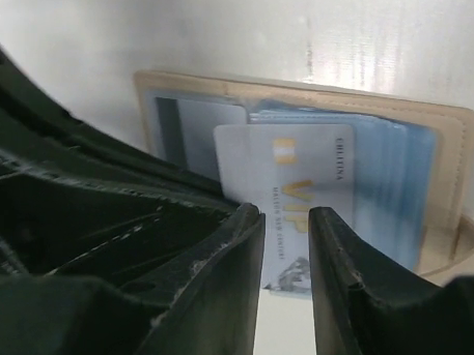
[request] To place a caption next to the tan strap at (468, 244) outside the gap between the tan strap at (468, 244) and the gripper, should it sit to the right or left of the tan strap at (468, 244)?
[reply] right
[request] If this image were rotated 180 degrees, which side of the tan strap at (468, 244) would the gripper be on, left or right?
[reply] right
